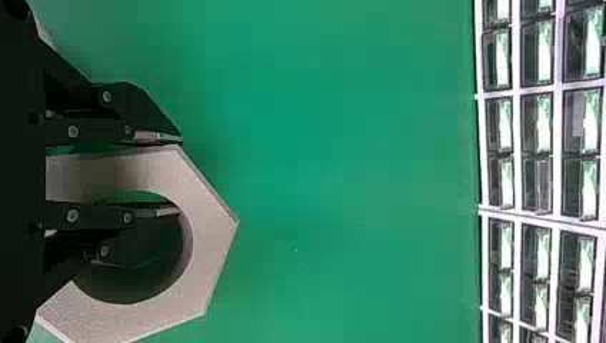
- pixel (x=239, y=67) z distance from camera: 221 mm
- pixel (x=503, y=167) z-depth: 416 mm
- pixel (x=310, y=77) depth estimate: 258 mm
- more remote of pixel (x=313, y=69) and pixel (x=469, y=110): Pixel (x=469, y=110)
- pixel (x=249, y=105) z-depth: 228 mm
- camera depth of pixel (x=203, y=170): 213 mm
